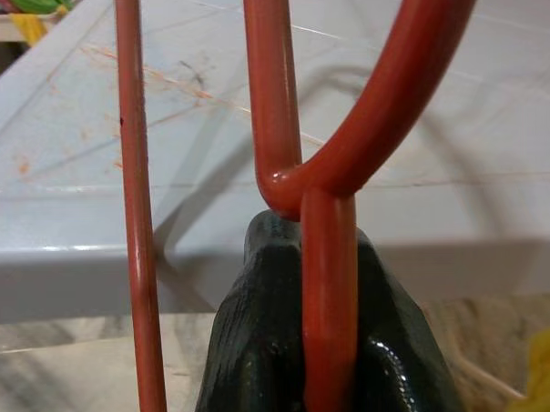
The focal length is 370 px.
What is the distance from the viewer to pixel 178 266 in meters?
0.114

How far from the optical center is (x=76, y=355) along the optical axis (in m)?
0.893

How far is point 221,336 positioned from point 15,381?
1.079 m

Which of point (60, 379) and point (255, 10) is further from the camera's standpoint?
point (60, 379)

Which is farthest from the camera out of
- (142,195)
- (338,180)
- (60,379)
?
(60,379)

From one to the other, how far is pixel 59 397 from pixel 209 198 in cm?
97.9

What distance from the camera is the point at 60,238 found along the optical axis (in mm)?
115

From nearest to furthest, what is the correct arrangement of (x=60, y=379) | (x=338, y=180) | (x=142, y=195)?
(x=338, y=180)
(x=142, y=195)
(x=60, y=379)

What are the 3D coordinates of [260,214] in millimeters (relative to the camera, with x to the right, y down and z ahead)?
(-3, 2, 92)

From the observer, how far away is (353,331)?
0.183 feet

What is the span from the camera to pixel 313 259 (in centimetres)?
5.6

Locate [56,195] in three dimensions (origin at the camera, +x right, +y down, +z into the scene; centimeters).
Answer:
(-7.5, -0.4, 12.7)

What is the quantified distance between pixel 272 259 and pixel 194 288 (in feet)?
0.191

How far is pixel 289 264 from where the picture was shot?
0.067 meters

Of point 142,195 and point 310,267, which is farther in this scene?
point 142,195

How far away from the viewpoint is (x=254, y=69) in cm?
6.7

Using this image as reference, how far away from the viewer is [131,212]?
0.110 metres

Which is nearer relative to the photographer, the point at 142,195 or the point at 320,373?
the point at 320,373

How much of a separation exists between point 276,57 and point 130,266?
0.072m

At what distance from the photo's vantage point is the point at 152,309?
104 millimetres

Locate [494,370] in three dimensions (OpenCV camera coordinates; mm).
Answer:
(512, 384, 842)
